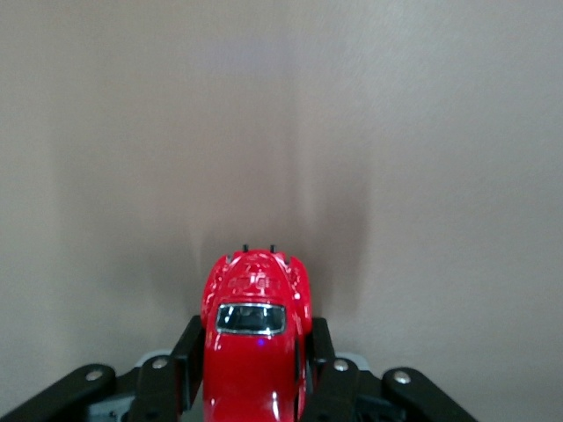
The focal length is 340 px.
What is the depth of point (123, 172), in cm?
15.2
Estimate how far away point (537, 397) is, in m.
0.16
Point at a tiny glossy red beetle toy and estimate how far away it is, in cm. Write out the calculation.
Pixel: (257, 318)
Opposite edges: (206, 333), (308, 333)
Apparent size = 308 - 206 = 102 px
True size ≈ 4.0 cm
Distance from the camera = focal length × true size / apparent size = 340 × 4.0 / 102 = 13.3 cm
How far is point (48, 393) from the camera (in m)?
0.10
